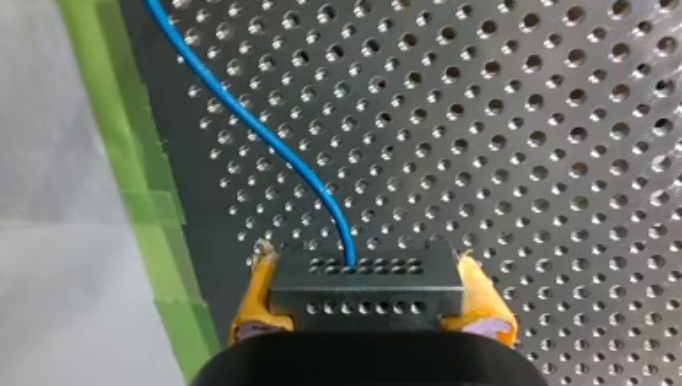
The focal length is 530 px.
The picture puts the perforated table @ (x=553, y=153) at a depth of 288 millimeters.
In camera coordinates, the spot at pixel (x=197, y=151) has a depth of 339 millimeters.
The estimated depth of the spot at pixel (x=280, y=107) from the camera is 311 millimeters.
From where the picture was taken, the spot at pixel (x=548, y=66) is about 266 millimeters away.
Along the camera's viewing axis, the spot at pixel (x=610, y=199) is 288 millimeters out.
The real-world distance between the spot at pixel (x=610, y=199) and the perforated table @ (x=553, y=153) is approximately 40 millimeters.
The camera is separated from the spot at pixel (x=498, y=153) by 292 millimeters.
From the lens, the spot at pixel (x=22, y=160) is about 388 millimeters away.
